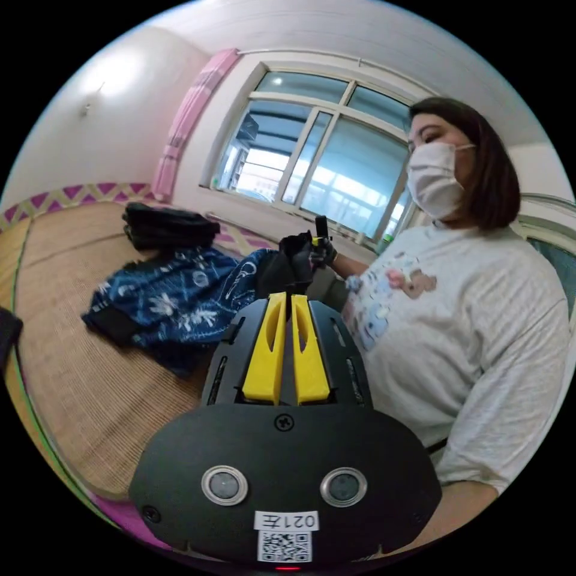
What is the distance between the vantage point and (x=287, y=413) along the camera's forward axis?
0.164ft

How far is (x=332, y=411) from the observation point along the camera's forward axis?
1.99 inches

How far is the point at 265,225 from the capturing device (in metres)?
1.592

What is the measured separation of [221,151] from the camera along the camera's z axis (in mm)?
1516

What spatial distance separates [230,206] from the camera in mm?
1620

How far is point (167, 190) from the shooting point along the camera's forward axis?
1.623 meters

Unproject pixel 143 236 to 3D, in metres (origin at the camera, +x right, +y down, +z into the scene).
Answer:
(-0.618, -0.240, 0.524)

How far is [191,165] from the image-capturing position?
5.116ft

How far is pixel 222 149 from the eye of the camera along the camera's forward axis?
1.505 metres

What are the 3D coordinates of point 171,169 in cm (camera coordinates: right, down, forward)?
(-152.4, -158.3, 148.3)

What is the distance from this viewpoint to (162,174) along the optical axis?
4.744ft
